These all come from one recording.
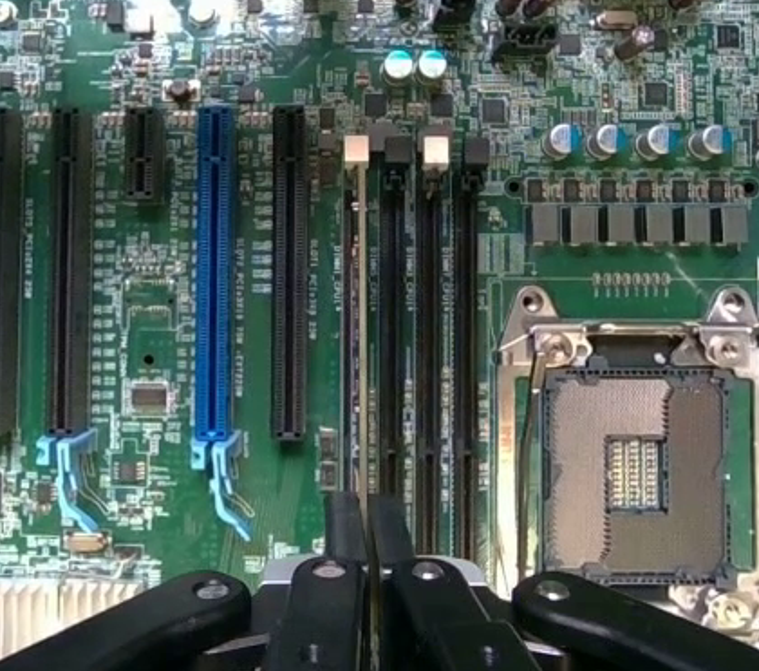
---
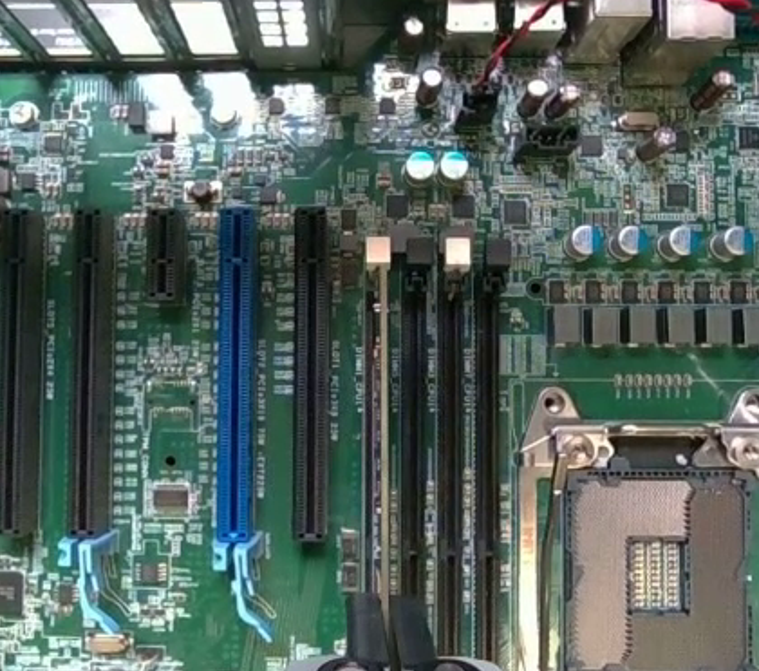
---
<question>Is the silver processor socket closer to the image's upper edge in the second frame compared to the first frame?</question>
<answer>no</answer>
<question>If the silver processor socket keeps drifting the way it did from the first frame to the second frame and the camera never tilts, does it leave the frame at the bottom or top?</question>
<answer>bottom</answer>
